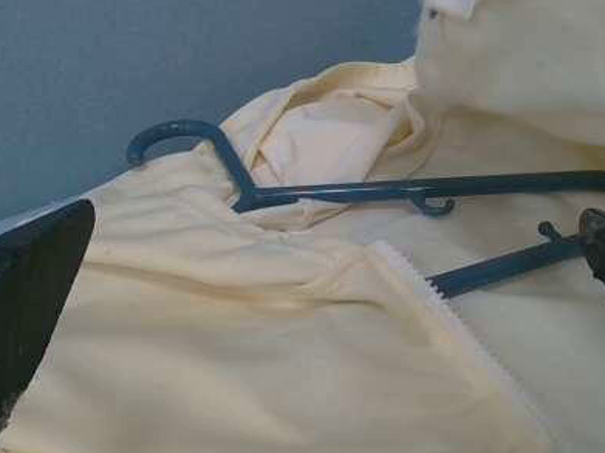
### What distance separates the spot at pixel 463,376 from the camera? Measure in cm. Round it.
20 cm

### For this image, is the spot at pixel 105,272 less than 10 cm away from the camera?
no

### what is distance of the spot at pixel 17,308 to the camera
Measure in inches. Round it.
3 in

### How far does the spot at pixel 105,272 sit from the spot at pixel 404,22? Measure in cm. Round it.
31 cm

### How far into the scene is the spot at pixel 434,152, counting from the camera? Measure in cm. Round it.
31 cm

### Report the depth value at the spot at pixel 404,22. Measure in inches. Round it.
17 in

